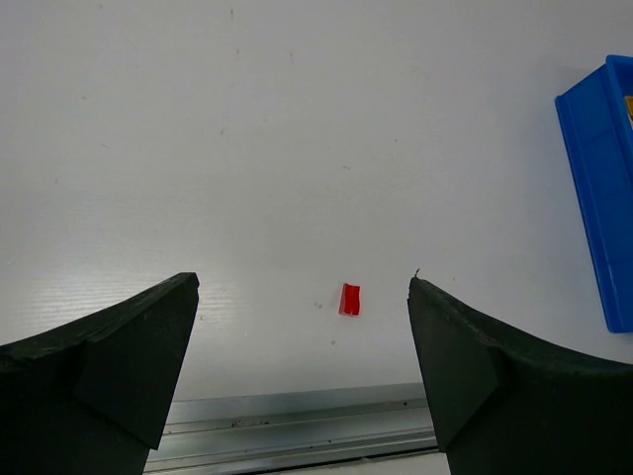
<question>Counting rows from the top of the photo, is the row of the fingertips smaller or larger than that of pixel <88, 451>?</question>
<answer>smaller</answer>
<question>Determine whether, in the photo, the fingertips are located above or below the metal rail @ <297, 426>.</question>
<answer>above</answer>
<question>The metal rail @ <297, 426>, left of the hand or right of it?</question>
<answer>left</answer>
